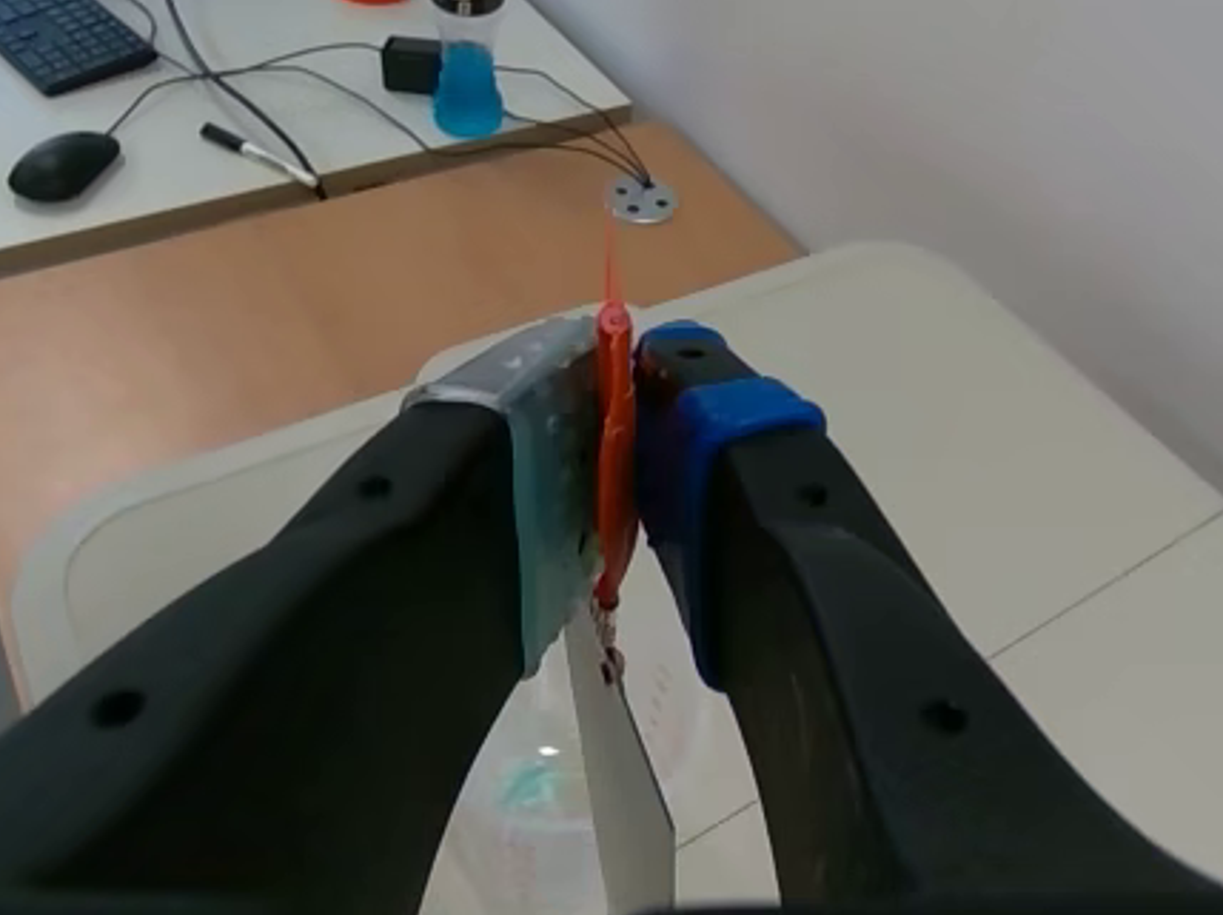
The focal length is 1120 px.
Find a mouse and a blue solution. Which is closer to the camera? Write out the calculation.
Mouse: pixel (64, 166), depth ≈ 97.8 cm
Blue solution: pixel (468, 104), depth ≈ 114.1 cm
Depths: 97.8 < 114.1
Closer: mouse
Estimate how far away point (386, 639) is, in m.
0.083
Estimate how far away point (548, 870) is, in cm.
41.3
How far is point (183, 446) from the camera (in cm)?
81.2
